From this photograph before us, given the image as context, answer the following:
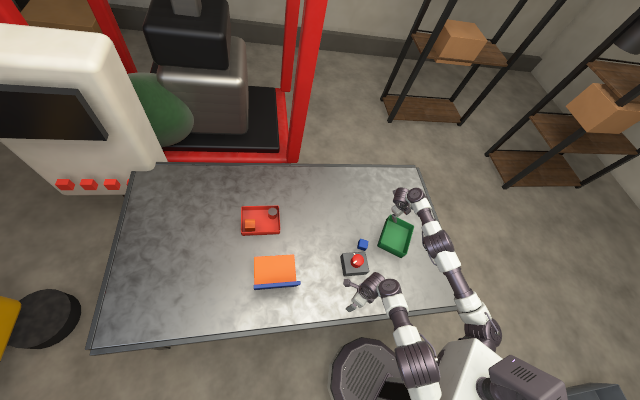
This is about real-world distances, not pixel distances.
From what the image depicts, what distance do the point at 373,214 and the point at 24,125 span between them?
5.931ft

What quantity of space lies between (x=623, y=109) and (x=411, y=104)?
79.98 inches

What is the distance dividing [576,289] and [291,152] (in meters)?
3.202

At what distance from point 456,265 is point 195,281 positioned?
1.222 meters

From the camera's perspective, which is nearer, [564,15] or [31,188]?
[31,188]

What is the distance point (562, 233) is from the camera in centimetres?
315.9

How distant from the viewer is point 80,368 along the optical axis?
1790 mm

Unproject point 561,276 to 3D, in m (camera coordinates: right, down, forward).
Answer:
(2.520, 0.798, 2.852)

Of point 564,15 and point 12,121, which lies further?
point 564,15

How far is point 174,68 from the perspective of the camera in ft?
5.661

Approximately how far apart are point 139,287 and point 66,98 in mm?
884

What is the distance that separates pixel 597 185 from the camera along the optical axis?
3.719m

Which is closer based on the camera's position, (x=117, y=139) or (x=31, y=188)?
(x=117, y=139)

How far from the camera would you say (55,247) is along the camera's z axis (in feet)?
6.972

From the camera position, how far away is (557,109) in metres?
4.536

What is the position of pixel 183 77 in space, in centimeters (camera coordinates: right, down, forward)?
(-86.0, -77.2, 172.3)

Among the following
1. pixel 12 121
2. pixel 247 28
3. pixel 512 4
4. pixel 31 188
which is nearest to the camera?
pixel 12 121

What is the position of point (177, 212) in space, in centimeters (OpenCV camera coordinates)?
(-81.5, 7.1, 156.3)

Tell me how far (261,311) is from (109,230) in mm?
1723

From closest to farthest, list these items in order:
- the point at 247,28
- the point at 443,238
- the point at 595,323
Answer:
the point at 443,238 < the point at 595,323 < the point at 247,28

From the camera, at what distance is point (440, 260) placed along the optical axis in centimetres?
107.3

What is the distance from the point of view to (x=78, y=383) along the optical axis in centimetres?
175.1

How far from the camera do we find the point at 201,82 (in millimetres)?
1752
